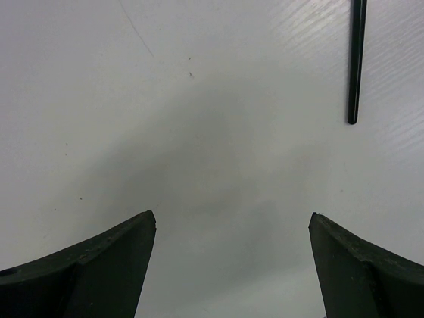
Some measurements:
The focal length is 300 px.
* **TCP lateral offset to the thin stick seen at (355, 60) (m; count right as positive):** 0.07
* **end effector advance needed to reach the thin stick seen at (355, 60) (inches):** 3
